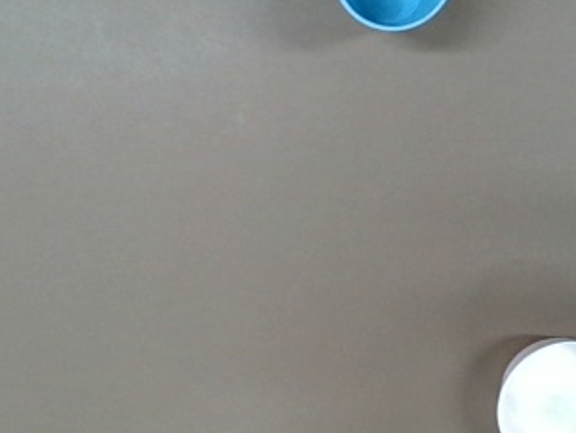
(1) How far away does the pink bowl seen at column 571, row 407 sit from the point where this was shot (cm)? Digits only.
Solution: 64.0
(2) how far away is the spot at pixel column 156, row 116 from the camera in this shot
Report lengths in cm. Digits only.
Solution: 63.7
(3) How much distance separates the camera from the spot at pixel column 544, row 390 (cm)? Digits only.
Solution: 64.0
